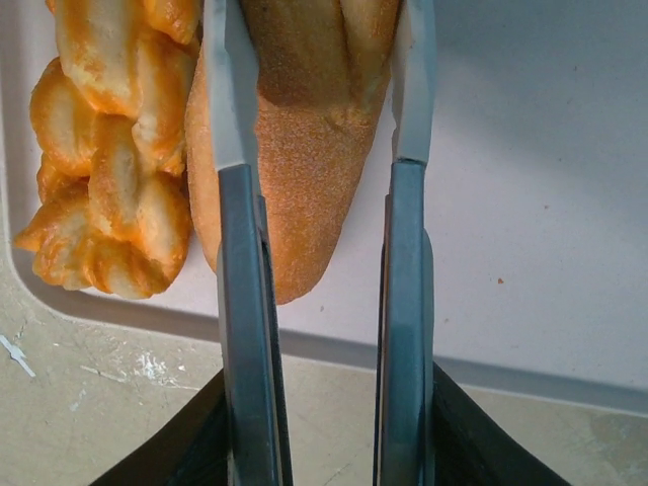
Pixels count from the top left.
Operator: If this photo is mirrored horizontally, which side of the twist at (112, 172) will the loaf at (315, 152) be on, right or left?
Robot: left
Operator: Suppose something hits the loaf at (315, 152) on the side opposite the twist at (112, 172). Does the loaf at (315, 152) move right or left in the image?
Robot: left
